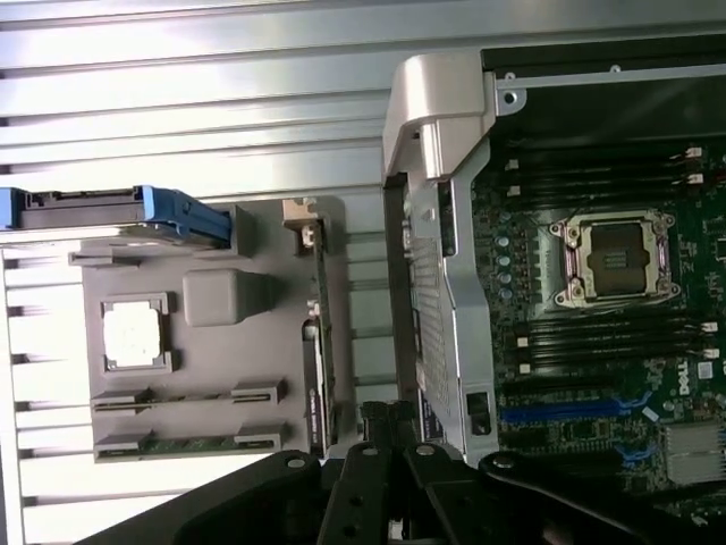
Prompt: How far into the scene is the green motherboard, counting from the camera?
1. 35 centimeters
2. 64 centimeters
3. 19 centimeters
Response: 1

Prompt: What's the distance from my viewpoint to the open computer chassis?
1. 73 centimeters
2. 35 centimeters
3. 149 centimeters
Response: 2

